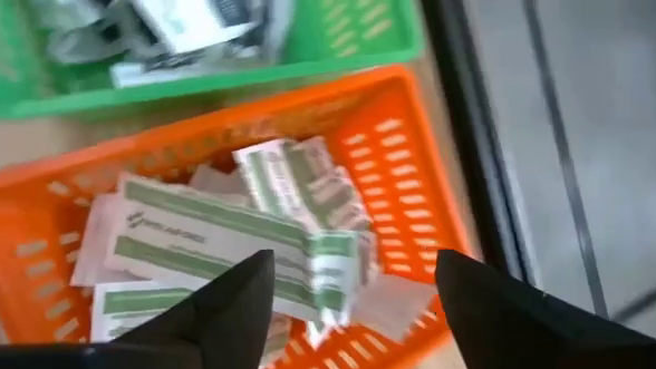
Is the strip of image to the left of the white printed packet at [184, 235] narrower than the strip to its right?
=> yes
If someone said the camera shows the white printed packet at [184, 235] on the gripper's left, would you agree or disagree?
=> agree
